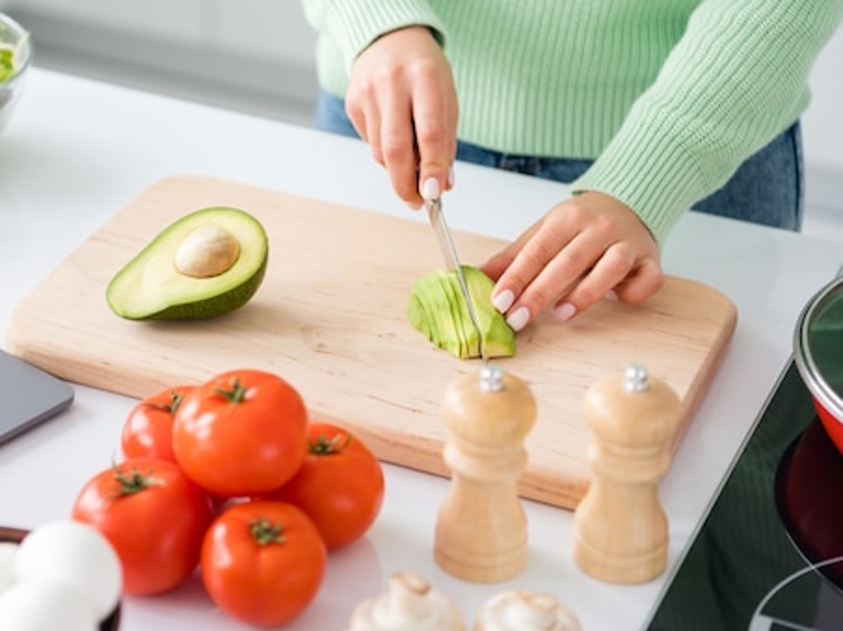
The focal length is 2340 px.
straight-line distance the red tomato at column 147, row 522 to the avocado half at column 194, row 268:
1 foot
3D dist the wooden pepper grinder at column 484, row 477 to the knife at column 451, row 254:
1 foot
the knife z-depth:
5 feet
